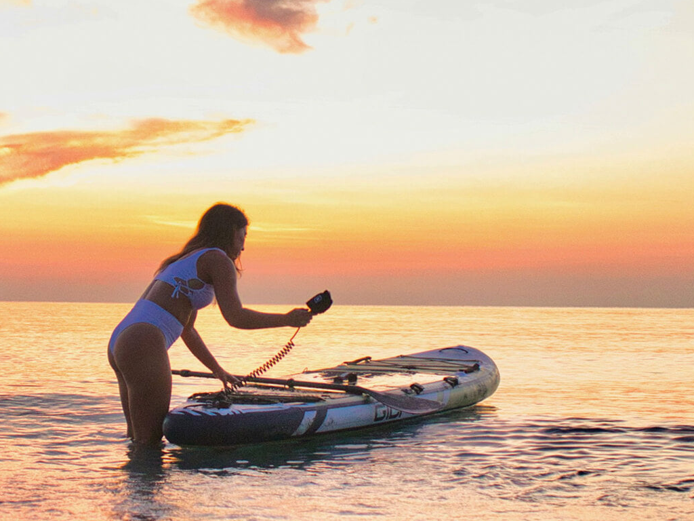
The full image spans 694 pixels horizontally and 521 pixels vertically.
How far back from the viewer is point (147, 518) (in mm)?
5968

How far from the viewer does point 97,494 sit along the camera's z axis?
6.78 m

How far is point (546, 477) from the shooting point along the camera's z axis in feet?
26.7

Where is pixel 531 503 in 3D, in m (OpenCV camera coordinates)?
(1.47, 1.96, 7.00)

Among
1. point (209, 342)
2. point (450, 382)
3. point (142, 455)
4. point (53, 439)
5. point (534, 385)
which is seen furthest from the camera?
point (209, 342)

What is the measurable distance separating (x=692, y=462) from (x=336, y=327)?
164ft

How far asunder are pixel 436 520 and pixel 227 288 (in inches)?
103

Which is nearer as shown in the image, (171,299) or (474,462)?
(171,299)

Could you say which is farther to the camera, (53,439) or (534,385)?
(534,385)

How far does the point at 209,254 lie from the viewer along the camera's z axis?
7433mm

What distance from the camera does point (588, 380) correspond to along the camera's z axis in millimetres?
19886

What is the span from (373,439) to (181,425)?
275 centimetres

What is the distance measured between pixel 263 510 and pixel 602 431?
6.51 metres

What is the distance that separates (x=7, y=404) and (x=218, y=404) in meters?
6.04

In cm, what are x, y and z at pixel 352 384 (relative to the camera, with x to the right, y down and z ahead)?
(7, 170, 1163)

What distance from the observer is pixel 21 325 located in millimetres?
58167

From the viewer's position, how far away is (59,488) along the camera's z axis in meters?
7.03

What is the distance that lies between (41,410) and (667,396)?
1153 cm

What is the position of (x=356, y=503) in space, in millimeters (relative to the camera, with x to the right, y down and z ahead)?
(71, 1926, 6727)

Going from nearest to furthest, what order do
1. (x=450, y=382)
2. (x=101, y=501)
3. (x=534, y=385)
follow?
(x=101, y=501) < (x=450, y=382) < (x=534, y=385)

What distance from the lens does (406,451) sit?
956 cm

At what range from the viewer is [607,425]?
12.1 metres

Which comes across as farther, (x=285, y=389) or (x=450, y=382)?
(x=450, y=382)
